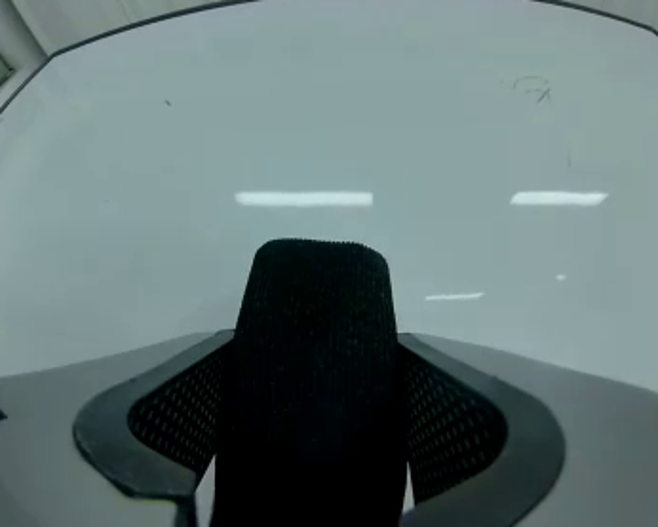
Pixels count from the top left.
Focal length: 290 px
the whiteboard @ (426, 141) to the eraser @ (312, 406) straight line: 6 inches
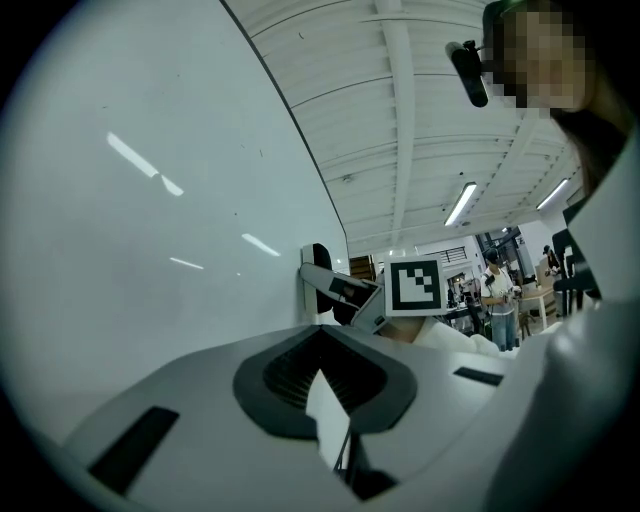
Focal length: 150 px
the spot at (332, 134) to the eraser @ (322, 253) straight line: 64 inches
